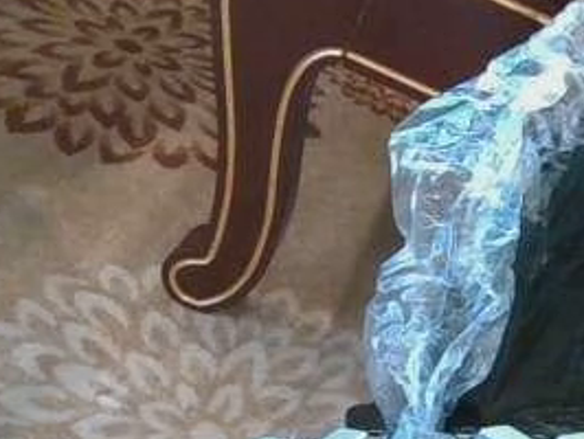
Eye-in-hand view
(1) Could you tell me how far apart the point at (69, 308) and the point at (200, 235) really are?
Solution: 0.137 m
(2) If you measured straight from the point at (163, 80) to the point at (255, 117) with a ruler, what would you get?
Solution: 0.486 m
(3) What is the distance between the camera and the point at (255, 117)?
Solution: 0.739 m
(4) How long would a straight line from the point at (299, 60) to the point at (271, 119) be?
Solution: 0.061 m
